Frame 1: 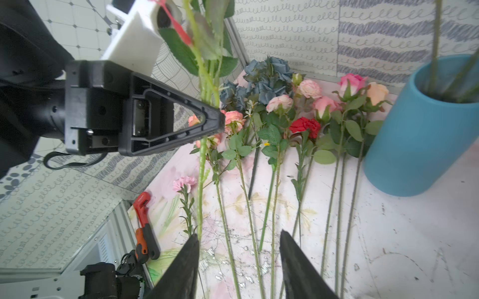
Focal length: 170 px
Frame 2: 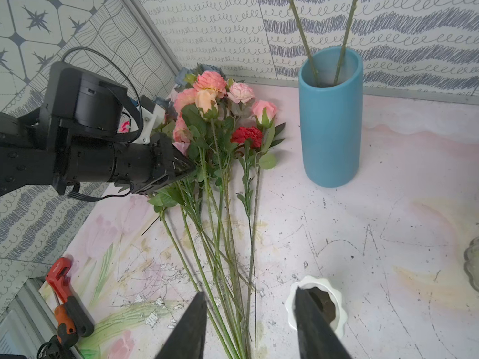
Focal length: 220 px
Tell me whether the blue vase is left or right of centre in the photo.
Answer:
Right.
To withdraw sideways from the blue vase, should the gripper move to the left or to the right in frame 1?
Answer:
Left.
